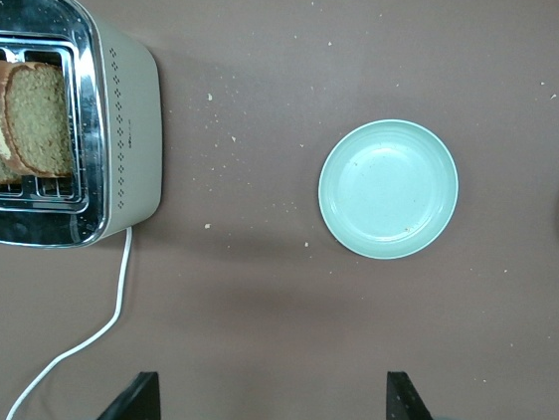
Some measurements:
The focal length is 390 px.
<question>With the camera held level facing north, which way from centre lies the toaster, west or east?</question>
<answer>west</answer>
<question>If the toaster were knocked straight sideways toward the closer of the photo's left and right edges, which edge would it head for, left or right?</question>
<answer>left</answer>
